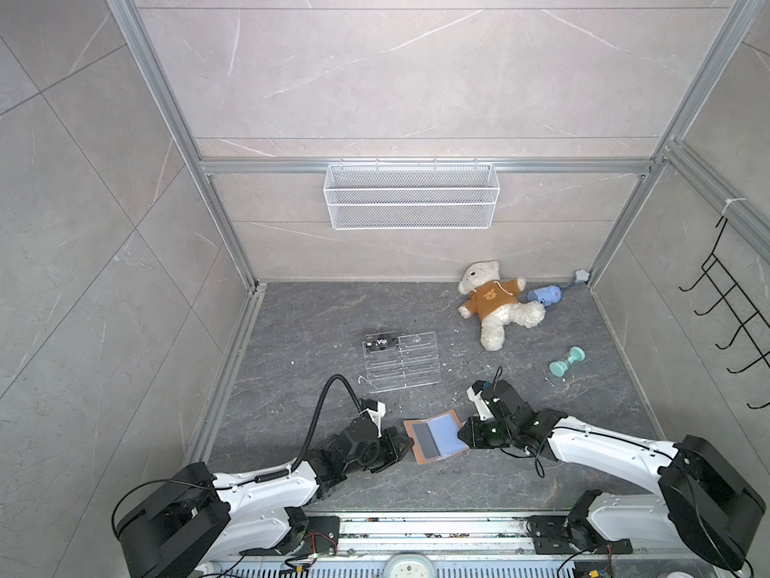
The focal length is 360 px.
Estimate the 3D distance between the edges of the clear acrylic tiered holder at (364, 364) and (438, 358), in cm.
20.5
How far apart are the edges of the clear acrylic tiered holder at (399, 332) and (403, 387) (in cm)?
15.1
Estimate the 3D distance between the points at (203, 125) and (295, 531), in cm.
93.5
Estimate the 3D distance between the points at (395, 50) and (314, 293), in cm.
72.2
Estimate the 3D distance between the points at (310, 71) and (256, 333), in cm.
71.7
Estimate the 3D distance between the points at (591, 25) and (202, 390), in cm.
126.8
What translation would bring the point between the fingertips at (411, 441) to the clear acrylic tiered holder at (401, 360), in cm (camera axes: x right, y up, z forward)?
-2.4, 16.9, 14.0
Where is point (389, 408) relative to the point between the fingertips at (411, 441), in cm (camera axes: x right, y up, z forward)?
-5.6, 4.7, 10.9
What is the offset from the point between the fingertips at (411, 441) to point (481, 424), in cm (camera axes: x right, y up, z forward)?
15.0, 5.6, -5.2
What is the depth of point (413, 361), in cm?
98.3
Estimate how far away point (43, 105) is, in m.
0.551
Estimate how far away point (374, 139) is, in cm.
89.7
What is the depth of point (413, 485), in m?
0.821
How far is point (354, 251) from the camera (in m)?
1.180
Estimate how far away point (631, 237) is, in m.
1.080
